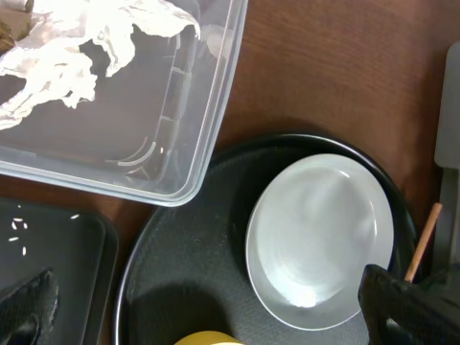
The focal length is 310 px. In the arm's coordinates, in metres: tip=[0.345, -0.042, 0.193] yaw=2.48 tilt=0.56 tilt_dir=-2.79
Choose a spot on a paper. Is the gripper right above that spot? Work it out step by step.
Paper: pixel (45, 60)
Spot straight below the gripper: (141, 210)
Offset right in the image: about -0.075 m
Offset up in the image: about 0.117 m
Image right, in the arm's axes = (cos(yaw), sin(yaw)) = (cos(2.48), sin(2.48)) = (-0.789, 0.614)
Image up, in the arm's axes = (-sin(yaw), cos(yaw)) = (-0.614, -0.789)
Move = offset right * image right + offset up * image up = -0.075 * (-0.789, 0.614) + 0.117 * (-0.614, -0.789) = (-0.013, -0.138) m
New position = tip + move = (0.345, -0.042) + (-0.013, -0.138) = (0.332, -0.180) m
Length of the move = sqrt((-0.013)^2 + (-0.138)^2) = 0.139 m
Lined up (within 0.02 m)? 0.139 >= 0.02, so no
